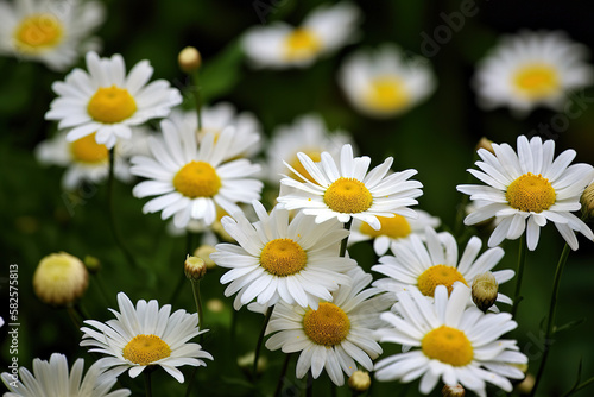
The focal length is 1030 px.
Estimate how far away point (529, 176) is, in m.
0.343
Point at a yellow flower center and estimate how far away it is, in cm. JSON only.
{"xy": [389, 227], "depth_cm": 38.0}
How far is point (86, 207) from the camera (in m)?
0.502
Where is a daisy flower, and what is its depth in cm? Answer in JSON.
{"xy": [351, 189], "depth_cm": 33.9}
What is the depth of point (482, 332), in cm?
31.1
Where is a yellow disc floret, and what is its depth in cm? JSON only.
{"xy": [448, 346], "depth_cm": 30.4}
